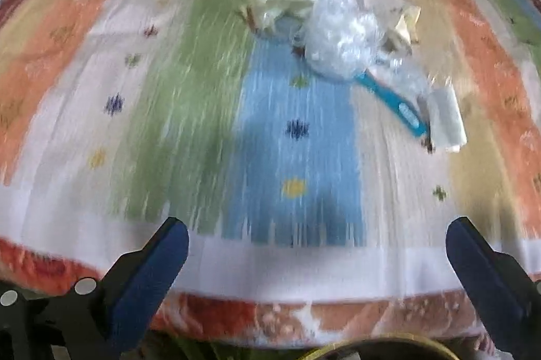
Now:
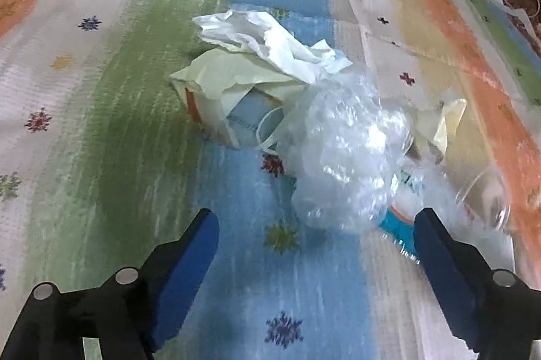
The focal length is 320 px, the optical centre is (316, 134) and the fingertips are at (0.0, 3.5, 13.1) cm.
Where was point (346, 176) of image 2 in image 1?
[332, 35]
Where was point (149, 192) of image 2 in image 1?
[223, 58]
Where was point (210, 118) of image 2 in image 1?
[260, 22]
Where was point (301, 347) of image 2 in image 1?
[307, 140]
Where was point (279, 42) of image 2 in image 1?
out of view
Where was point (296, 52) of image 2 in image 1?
out of view
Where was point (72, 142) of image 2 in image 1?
[175, 38]
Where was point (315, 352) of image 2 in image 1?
[315, 144]
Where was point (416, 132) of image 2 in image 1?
[388, 29]
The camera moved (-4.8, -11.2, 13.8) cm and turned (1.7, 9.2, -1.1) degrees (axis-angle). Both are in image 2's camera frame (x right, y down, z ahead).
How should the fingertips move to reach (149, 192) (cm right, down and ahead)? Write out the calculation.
In image 1: (223, 58)
Lens distortion: too large to triangulate
Estimated depth ≈ 17.8 cm
Right of the camera ≈ -10.4 cm
Down from the camera ≈ 3.7 cm
From the fingertips = (right, down, depth) − fingertips = (-10.4, 3.7, 17.8) − (0.0, 3.5, 13.1) = (-10.4, 0.2, 4.7) cm
If I closed now, would that point be between the fingertips? no
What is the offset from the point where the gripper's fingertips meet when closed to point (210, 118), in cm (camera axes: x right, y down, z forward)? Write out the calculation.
In image 1: (260, 22)
Lens distortion: too large to triangulate
Estimated depth ≈ 20.4 cm
Right of the camera ≈ -7.1 cm
Down from the camera ≈ -1.1 cm
From the fingertips = (right, down, depth) − fingertips = (-7.1, -1.1, 20.4) − (0.0, 3.5, 13.1) = (-7.1, -4.6, 7.3) cm
If I closed now, would that point be between the fingertips? no
